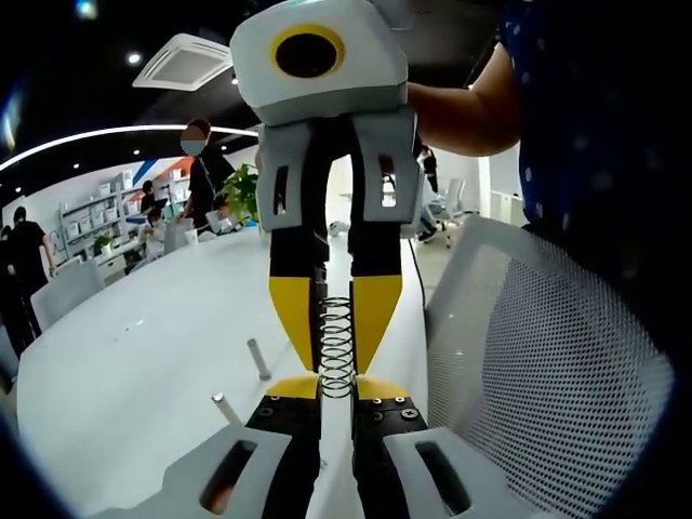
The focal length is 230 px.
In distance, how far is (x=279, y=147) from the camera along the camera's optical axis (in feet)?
0.348

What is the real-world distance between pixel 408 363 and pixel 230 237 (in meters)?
1.143

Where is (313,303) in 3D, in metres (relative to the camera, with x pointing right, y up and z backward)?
(-0.013, -0.015, -0.100)

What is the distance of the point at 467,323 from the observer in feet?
0.793

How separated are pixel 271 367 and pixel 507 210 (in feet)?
13.391

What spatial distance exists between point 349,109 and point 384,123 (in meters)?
0.019

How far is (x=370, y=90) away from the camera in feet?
0.264

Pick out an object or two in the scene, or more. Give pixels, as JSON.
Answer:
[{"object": "spring", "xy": [337, 324]}]

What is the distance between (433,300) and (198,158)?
1623 millimetres

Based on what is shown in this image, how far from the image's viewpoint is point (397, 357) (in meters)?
0.269

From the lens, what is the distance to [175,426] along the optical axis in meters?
0.160

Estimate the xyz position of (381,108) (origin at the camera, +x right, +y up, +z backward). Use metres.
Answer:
(0.020, 0.081, -0.094)

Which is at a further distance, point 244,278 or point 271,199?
point 244,278

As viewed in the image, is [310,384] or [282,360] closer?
[310,384]

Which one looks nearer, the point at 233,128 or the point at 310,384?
the point at 310,384

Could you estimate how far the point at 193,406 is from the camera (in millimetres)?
195

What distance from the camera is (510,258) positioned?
0.202 meters

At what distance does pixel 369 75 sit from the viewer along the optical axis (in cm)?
7.1
